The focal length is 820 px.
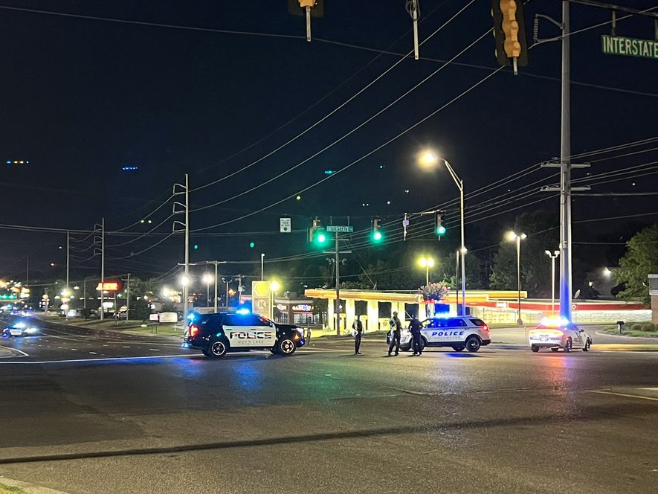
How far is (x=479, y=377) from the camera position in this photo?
20821mm

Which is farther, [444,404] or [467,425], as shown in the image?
[444,404]

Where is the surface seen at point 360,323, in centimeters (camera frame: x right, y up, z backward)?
(131, -322, -3496)

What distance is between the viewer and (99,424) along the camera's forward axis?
13.3m

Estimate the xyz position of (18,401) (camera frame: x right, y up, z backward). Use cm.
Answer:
(-628, -312, -1640)

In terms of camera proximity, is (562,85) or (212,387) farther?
(562,85)

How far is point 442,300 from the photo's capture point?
6843cm

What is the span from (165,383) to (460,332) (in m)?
18.4

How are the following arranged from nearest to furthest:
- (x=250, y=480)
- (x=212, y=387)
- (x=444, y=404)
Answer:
(x=250, y=480) → (x=444, y=404) → (x=212, y=387)

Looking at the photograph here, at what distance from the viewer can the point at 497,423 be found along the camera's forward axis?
13.2m

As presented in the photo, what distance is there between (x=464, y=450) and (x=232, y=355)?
71.8 ft

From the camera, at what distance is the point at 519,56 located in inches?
544

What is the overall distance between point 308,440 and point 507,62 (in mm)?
6900

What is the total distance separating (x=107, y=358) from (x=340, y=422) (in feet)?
69.7

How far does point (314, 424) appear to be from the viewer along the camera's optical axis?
43.2ft

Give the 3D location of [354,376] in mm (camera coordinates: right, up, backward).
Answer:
(648, -3347, -21490)

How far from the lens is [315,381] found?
20.3 m

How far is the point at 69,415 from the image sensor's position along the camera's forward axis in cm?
1436

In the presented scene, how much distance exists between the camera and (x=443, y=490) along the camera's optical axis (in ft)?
28.6

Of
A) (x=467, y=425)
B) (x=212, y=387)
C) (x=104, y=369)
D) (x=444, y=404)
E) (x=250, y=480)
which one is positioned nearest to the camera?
(x=250, y=480)

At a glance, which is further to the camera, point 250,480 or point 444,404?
point 444,404

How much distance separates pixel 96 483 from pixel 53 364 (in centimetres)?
2081

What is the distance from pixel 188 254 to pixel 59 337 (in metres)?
18.2
